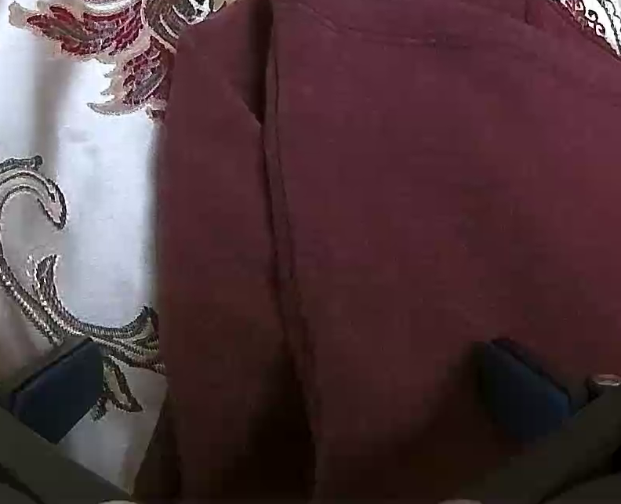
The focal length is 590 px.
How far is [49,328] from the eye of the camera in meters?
0.146

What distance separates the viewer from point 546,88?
0.679 ft

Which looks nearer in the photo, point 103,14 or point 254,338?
point 254,338

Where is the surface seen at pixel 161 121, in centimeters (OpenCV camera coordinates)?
(-5.0, -4.3, 18.9)

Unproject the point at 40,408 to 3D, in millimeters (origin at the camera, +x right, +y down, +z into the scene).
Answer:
(-54, 33, 107)

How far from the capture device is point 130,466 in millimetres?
137

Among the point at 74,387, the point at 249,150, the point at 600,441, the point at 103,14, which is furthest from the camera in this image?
the point at 103,14

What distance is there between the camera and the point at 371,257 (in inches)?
6.39

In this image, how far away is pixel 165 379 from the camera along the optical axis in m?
0.155

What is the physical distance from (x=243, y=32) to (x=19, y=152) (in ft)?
0.284

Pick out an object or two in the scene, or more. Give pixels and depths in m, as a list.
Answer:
- maroon garment [520, 199]: 0.180 m

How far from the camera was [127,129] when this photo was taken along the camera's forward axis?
0.182m

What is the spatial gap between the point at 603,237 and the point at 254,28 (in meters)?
0.140

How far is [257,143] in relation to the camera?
0.178 meters

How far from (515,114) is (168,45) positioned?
0.130 meters

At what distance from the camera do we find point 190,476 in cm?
13.8

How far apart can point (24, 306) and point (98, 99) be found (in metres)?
0.076

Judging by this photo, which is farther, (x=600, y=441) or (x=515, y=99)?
(x=515, y=99)
